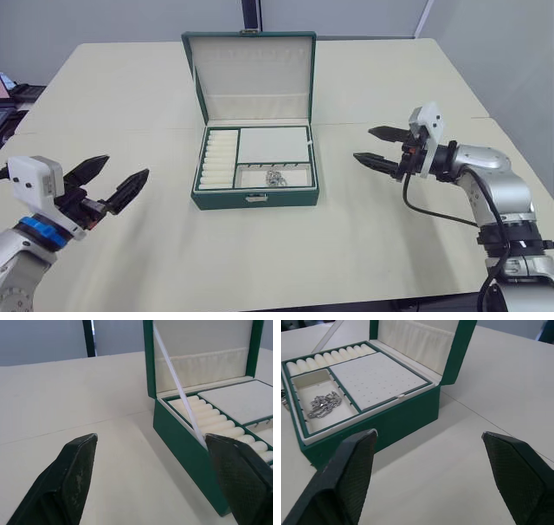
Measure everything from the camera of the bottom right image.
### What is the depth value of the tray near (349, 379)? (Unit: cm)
22.5

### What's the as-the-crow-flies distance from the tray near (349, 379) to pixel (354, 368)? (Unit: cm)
3.0

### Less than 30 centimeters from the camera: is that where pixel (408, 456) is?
yes

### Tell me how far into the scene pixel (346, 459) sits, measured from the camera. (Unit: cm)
6.2

